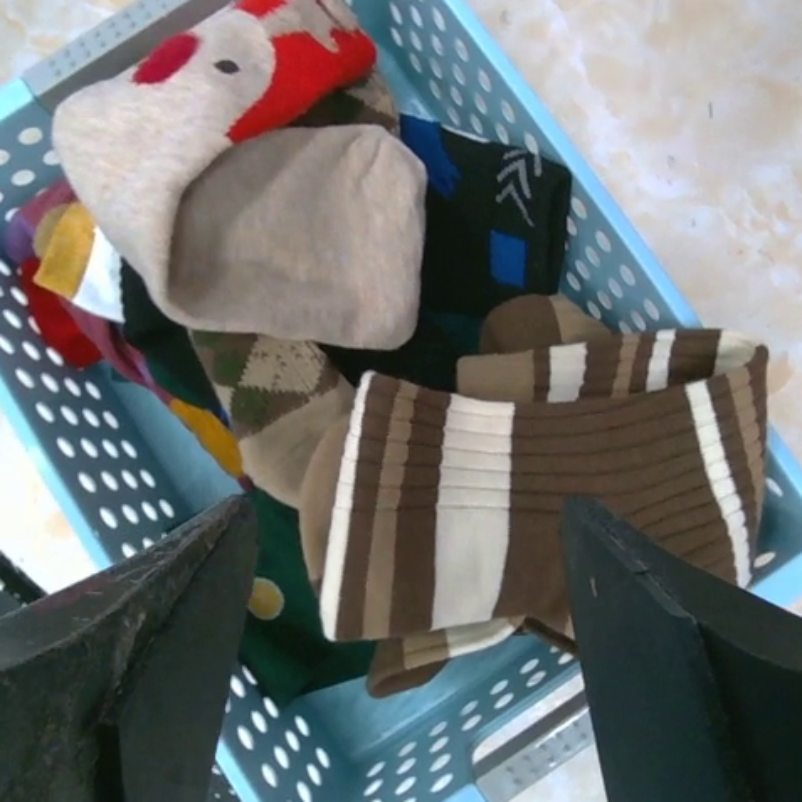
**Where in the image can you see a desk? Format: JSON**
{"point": null}

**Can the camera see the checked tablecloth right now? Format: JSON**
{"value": false}

